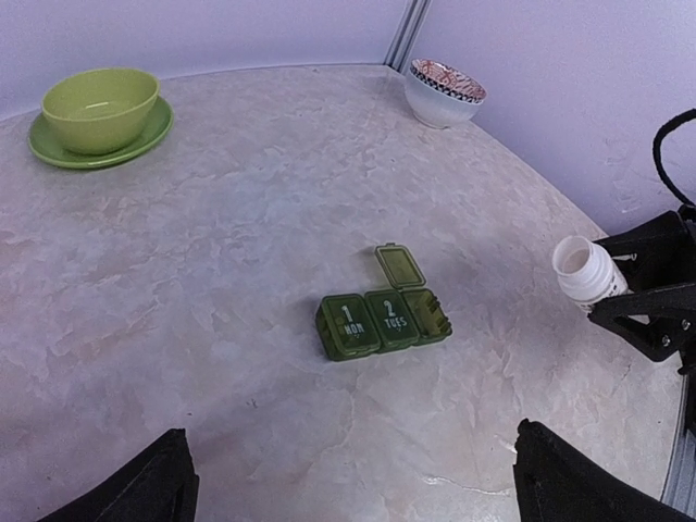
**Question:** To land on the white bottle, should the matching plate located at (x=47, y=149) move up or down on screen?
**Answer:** Down

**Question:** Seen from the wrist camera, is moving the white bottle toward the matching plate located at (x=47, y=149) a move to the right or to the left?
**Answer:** Left

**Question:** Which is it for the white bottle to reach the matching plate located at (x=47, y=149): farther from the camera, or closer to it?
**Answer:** Farther

